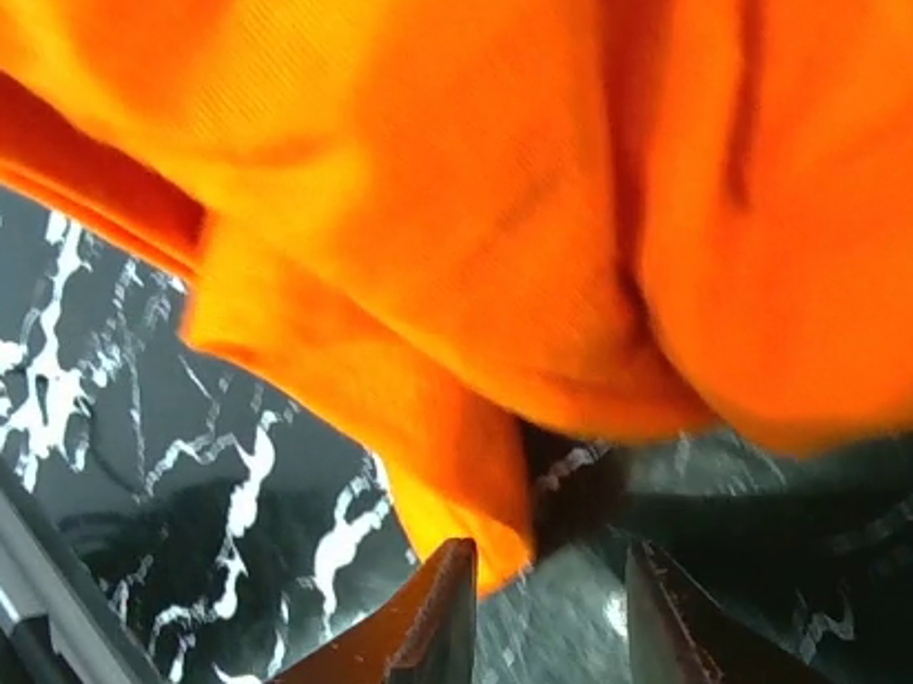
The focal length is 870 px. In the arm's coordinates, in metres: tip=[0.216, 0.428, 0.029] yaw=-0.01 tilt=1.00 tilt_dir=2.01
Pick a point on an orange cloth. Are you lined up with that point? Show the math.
Orange cloth: pixel (537, 76)
Spot straight below the gripper: (596, 552)
Error right in the picture: about 0.034 m, ignoring height (the point only appears left of the landing spot because of the viewpoint)
Error up in the picture: about 0.058 m
Picture right, in the arm's axes = (cos(yaw), sin(yaw)) = (cos(-0.01), sin(-0.01)) = (1.000, -0.010)
Picture up, in the arm's axes = (-sin(yaw), cos(yaw)) = (0.010, 1.000)
Move = error right * picture right + error up * picture up = 0.034 * (1.000, -0.010) + 0.058 * (0.010, 1.000) = (0.035, 0.058) m
Target = tip + move = (0.216, 0.428) + (0.035, 0.058) = (0.251, 0.486) m
Distance to move = sqrt(0.035^2 + 0.058^2) = 0.068 m
Lined up (within 0.02 m)? 0.068 >= 0.02, so no
